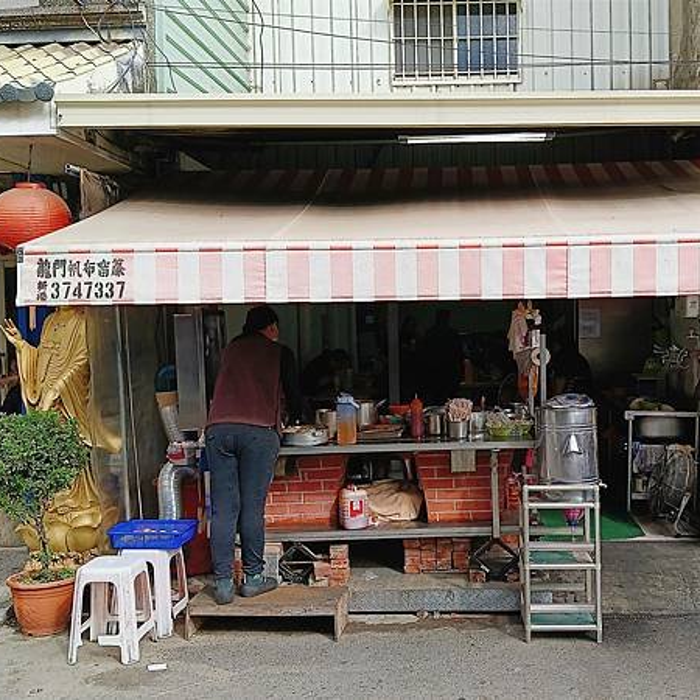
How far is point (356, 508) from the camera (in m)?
6.832
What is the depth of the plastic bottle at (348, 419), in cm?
690.6
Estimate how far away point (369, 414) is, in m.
7.393
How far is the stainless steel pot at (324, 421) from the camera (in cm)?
704.7
